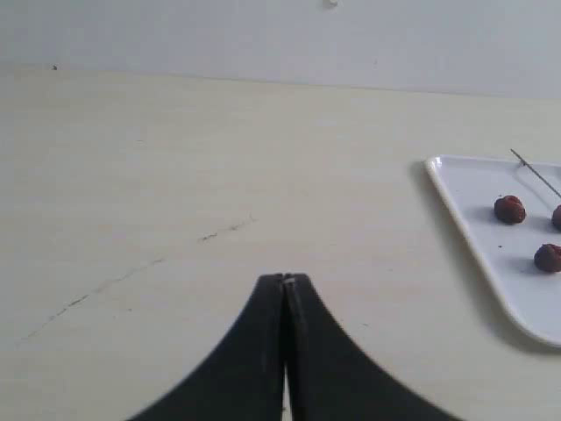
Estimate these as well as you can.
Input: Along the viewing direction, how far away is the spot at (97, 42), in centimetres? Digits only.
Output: 61.9
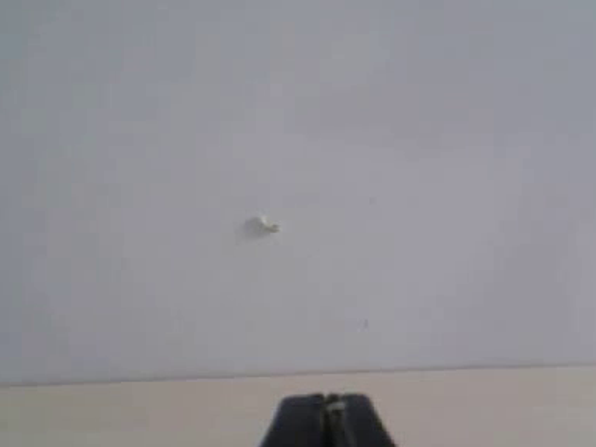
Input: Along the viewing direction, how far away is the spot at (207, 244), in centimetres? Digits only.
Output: 50.8
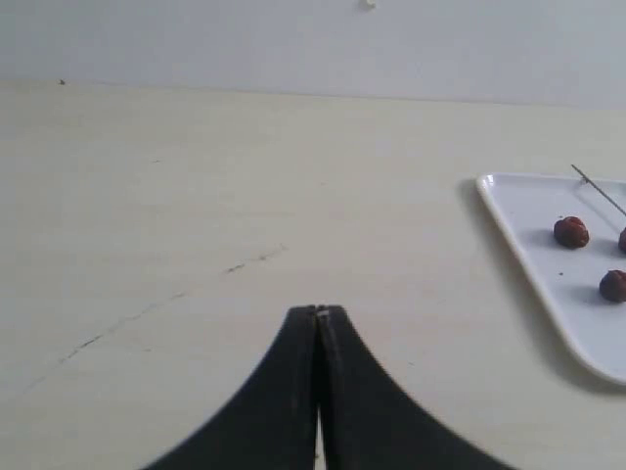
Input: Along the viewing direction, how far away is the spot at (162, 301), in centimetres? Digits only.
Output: 34.4
